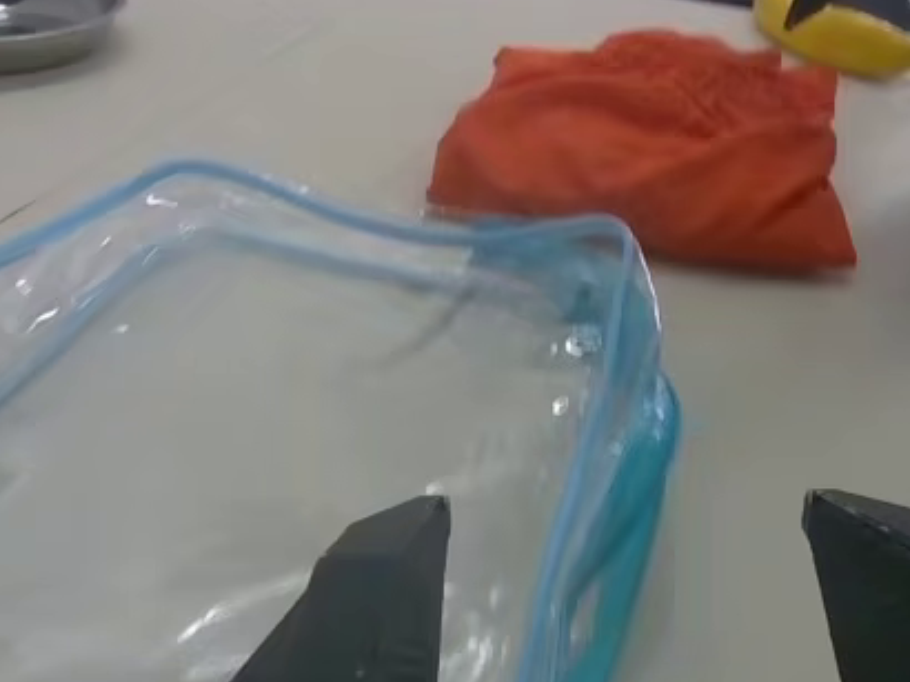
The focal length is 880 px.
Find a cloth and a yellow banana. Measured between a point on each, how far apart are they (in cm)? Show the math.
Cloth: at (689, 136), depth ≈ 40.2 cm
Yellow banana: at (846, 41), depth ≈ 58.5 cm
Difference across the image ≈ 19.4 cm
Depth difference = 58.5 - 40.2 = 18.3 cm
Distance = √(difference across the image² + depth difference²) = √(19.4² + 18.3²) = 26.7 cm
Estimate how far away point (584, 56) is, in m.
0.45
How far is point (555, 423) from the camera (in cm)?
27.9
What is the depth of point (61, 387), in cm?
27.1
